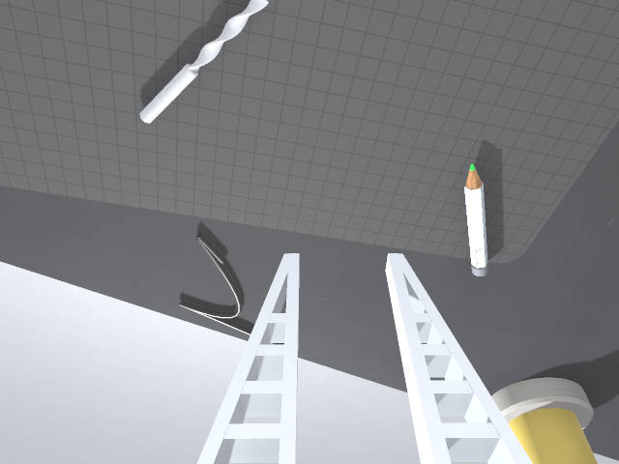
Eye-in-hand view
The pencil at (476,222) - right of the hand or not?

Yes.

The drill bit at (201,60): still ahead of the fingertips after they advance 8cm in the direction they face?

Yes.

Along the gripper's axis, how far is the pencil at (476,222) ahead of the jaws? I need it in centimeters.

12.6cm.

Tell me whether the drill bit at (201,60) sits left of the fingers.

Yes.

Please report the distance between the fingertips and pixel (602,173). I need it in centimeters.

21.7cm.

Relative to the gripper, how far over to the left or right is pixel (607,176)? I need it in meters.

Right 0.164m.

